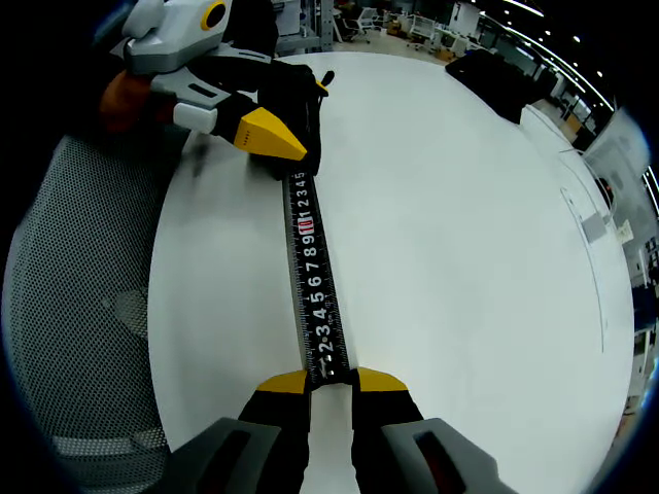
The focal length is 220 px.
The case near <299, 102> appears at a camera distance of 0.13m.
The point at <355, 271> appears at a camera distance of 0.15m.
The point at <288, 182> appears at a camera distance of 0.16m.
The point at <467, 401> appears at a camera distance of 0.11m.
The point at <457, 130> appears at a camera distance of 0.22m.
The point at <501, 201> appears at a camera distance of 0.18m.
